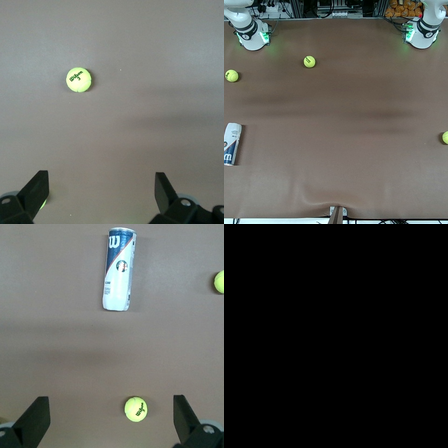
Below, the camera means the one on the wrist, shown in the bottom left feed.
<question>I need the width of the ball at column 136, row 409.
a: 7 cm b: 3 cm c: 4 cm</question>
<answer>a</answer>
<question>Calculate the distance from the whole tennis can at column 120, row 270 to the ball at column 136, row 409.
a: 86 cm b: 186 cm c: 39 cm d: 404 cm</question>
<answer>c</answer>
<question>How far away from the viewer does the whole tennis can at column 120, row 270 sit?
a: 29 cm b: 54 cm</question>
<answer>b</answer>
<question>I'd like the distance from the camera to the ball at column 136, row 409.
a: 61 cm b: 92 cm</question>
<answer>a</answer>
